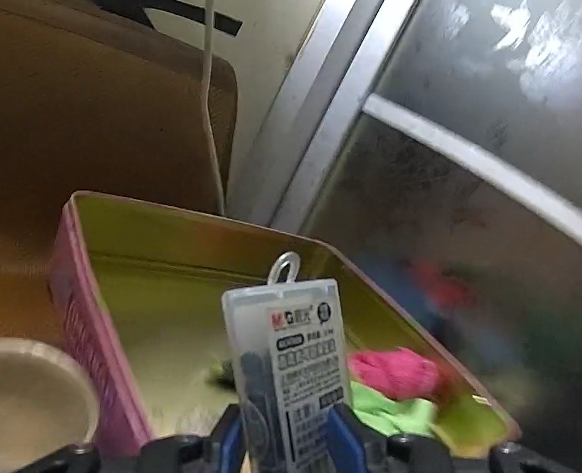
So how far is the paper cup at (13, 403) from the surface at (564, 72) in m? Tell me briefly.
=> Around 0.540 meters, point to point.
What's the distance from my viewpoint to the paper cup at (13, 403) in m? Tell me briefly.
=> 0.179 meters.
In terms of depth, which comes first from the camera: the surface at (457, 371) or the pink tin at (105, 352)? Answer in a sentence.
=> The pink tin at (105, 352) is closer.
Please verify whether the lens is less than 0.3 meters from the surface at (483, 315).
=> no
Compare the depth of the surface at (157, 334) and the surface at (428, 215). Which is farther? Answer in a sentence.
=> The surface at (428, 215) sits farther back.
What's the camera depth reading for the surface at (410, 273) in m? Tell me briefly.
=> Somewhere near 0.528 meters.
